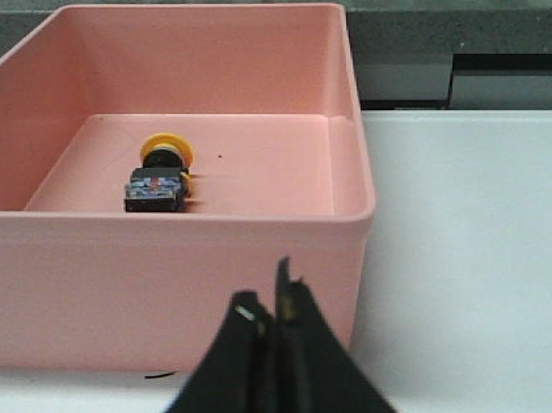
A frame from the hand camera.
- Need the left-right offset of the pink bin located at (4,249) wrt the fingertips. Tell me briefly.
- Roughly 11.7cm to the left.
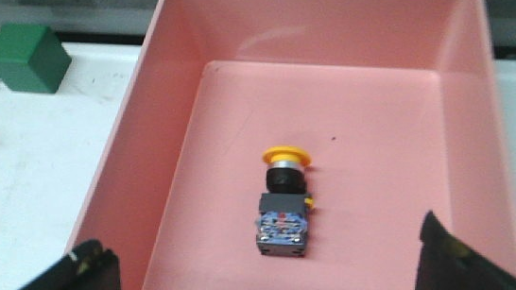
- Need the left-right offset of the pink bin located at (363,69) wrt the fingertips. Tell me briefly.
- Roughly 9.3cm to the right.
